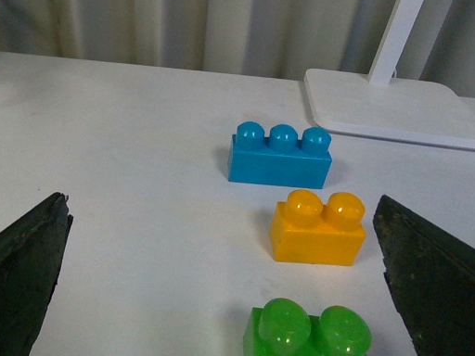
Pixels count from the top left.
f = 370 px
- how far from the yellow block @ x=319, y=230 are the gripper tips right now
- Looks like 21.3cm.
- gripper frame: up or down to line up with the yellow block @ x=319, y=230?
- Move the gripper down.
